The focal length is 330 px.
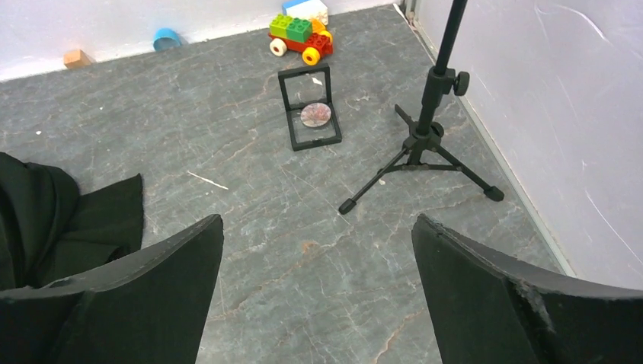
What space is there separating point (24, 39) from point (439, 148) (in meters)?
0.711

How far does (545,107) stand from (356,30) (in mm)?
344

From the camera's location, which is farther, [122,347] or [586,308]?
[122,347]

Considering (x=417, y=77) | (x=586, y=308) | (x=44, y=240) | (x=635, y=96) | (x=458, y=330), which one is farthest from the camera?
(x=417, y=77)

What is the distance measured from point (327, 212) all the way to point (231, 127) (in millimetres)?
201

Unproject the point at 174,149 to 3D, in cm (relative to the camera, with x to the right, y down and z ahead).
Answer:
(-21.2, -4.7, 47.3)

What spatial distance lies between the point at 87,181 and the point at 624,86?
61.7 cm

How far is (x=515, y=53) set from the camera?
400 millimetres

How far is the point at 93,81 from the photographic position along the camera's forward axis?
1.859ft

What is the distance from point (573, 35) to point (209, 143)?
44.4cm

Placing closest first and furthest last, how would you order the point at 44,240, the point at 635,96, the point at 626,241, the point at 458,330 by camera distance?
the point at 458,330, the point at 635,96, the point at 626,241, the point at 44,240

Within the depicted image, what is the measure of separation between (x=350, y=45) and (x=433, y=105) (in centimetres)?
29.9

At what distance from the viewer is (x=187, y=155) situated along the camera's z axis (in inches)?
18.33

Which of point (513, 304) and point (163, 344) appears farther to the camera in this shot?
point (163, 344)

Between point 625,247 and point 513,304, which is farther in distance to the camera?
point 625,247

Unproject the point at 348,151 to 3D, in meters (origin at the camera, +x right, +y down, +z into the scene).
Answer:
(0.037, -0.041, 0.449)

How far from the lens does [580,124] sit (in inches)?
13.01

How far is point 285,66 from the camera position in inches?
21.70

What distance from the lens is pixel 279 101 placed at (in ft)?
1.667

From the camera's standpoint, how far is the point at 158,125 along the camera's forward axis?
500 millimetres

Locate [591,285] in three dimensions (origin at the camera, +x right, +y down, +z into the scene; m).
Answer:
(0.058, 0.022, 0.070)

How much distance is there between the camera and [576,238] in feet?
1.178

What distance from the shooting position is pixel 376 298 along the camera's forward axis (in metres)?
0.348
